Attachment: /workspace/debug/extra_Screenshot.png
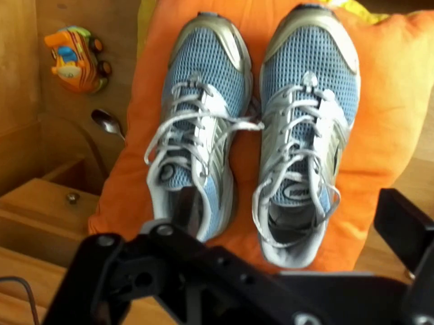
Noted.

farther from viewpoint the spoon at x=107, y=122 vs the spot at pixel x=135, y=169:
The spoon at x=107, y=122.
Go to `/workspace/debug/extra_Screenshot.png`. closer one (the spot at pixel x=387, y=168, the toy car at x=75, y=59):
The spot at pixel x=387, y=168.
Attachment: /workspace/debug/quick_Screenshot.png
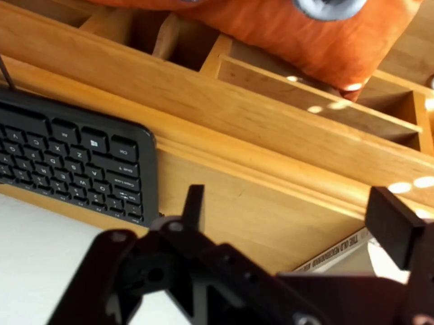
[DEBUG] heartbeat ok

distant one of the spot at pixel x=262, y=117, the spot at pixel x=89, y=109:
The spot at pixel x=262, y=117.
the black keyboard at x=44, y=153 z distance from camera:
0.280 metres.
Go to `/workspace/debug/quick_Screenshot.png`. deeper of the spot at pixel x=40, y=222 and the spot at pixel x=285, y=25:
The spot at pixel x=40, y=222.
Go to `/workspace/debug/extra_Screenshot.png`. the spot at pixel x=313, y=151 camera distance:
0.298 metres.
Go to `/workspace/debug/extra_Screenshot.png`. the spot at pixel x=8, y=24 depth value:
0.584 metres.
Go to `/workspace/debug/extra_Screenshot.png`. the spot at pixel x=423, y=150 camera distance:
0.564 metres.
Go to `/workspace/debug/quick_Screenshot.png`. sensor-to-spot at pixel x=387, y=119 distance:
0.402 metres.
